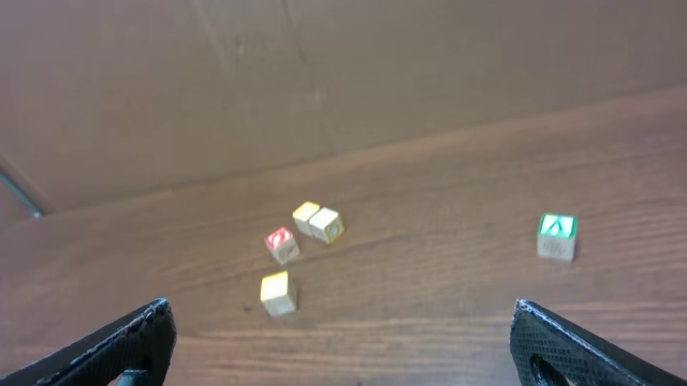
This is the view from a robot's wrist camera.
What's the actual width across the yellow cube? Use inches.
Probably around 1.4 inches.

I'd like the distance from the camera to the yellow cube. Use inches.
About 14.4 inches.

